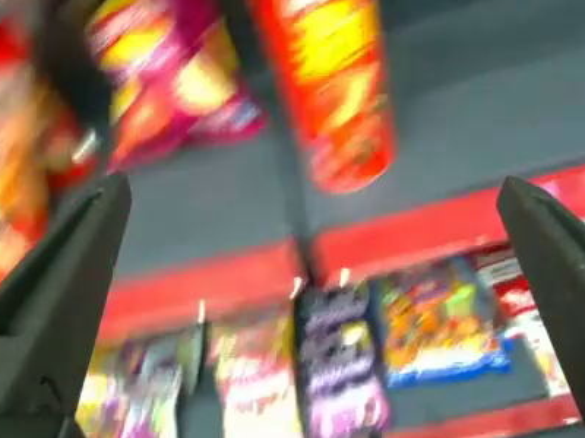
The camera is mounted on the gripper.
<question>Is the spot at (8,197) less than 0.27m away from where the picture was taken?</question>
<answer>no</answer>
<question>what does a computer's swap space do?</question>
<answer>It uses disk storage to hold memory pages when RAM runs short.</answer>
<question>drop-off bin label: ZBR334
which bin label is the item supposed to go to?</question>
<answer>It should go to the bin labelled ZBR334.</answer>
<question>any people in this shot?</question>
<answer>No, nobody in view.</answer>
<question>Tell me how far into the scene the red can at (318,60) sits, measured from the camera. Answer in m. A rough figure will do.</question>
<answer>0.31m</answer>
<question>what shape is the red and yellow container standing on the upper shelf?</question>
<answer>A tall cylinder.</answer>
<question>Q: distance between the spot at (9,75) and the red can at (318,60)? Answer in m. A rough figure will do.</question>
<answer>0.33m</answer>
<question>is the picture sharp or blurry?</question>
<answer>It's quite blurry across the whole frame.</answer>
